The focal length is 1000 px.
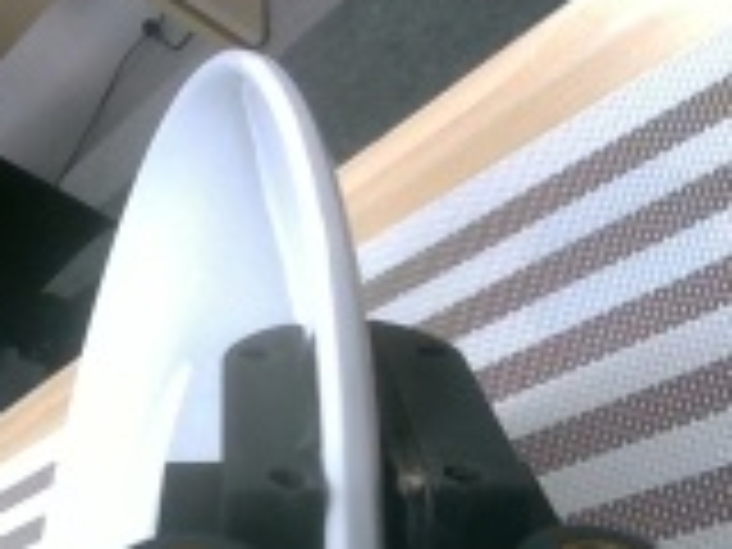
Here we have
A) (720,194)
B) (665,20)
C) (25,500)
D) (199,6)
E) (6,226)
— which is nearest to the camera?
(720,194)

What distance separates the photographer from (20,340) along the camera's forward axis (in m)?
1.626

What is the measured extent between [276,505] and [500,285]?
0.195 m

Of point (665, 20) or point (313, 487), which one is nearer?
point (313, 487)

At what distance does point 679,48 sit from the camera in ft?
0.850

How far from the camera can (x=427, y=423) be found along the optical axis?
0.090 metres

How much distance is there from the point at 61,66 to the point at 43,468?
219.1 centimetres

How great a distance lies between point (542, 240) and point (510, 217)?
0.014 m

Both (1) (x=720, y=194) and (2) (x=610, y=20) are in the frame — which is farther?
(2) (x=610, y=20)

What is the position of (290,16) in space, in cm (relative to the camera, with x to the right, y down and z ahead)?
(-13.4, -44.0, 172.3)

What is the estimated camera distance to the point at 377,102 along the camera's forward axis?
1445mm

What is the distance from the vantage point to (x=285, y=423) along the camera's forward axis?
0.090 meters

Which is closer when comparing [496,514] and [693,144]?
[496,514]

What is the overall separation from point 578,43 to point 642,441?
0.117 metres

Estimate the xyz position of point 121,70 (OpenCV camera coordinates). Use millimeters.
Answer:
(-537, -444, 2150)

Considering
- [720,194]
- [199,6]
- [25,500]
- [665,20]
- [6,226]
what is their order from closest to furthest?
[720,194]
[665,20]
[25,500]
[6,226]
[199,6]

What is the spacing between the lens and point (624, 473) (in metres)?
0.222

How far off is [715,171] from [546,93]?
0.062 m

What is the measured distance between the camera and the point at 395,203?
0.312m

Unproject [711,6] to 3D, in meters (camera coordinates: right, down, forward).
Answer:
(0.083, -0.065, 0.258)

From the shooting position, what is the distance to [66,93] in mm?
2322

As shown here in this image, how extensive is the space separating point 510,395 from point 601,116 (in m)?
0.076

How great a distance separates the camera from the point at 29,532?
1.302 feet
